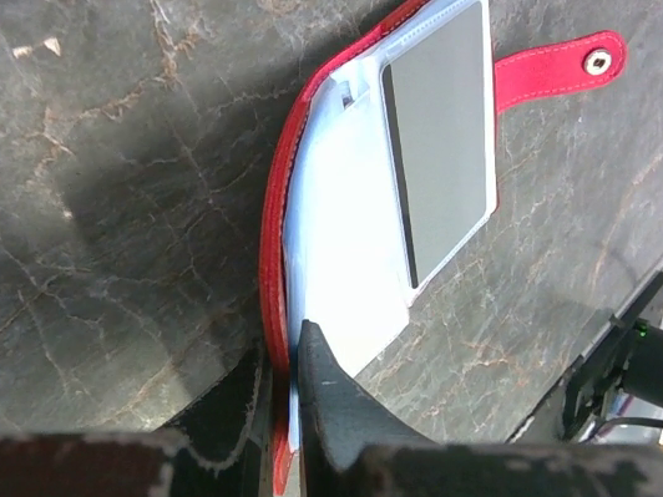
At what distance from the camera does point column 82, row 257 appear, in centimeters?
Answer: About 11.7 cm
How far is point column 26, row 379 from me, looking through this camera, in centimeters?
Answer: About 11.4 cm
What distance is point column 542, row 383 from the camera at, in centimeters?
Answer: About 37.3 cm
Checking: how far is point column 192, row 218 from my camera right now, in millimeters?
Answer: About 135 mm
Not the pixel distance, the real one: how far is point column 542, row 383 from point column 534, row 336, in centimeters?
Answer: About 5.8 cm
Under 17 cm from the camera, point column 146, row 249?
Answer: Yes
